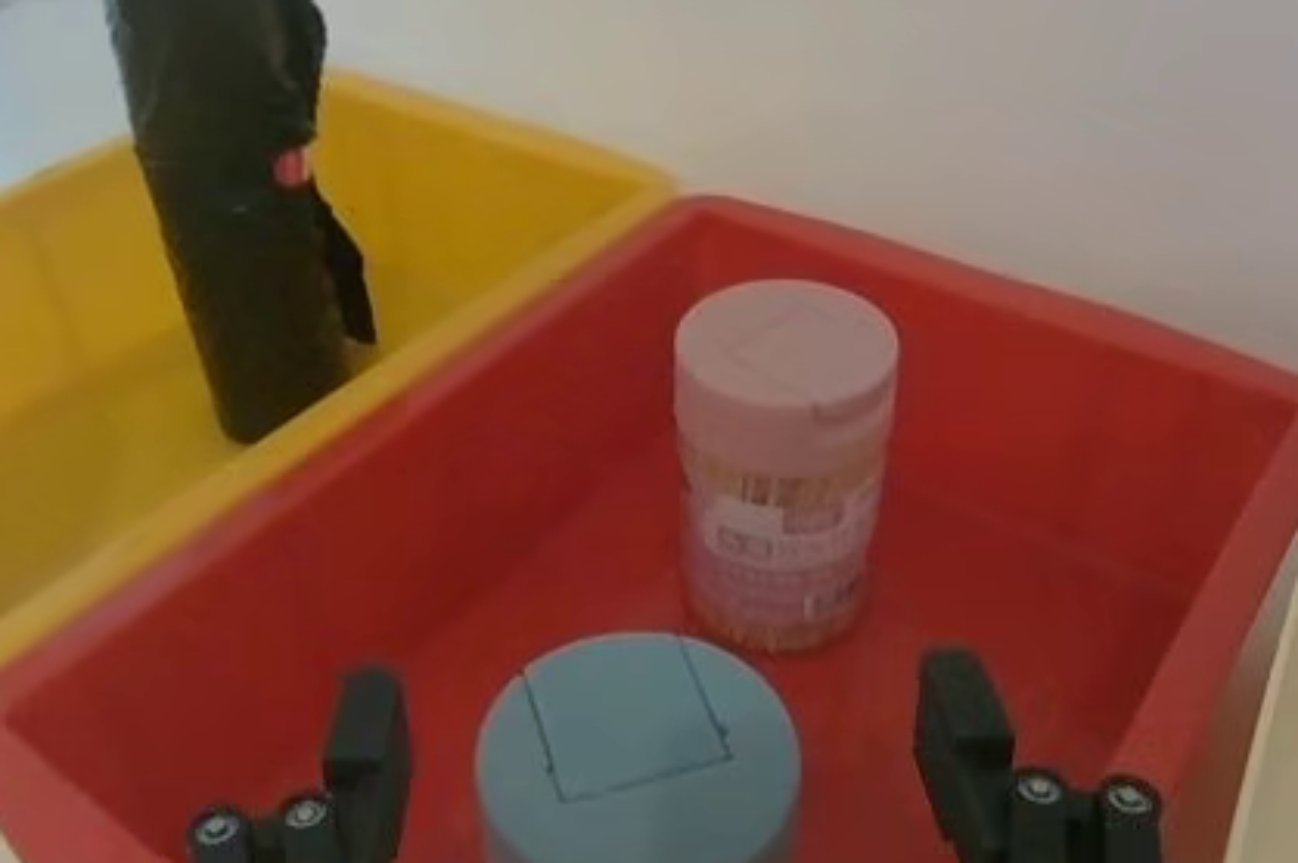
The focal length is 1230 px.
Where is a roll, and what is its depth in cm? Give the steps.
Location: (222, 153)
Edge pixels: (142, 167), (317, 128)
Span in the image = √((317 - 142)² + (167 - 128)²) = 179 px
Physical span ≈ 4.6 cm
Distance = focal length × physical span / span in the image = 1230 × 4.6 / 179 = 31.6 cm
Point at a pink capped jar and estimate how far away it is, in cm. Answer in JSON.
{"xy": [787, 467], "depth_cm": 26.2}
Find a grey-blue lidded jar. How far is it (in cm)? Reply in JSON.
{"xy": [638, 774], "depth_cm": 18.1}
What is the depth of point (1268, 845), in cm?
25.9
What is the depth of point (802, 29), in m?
0.396
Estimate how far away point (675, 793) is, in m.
0.179
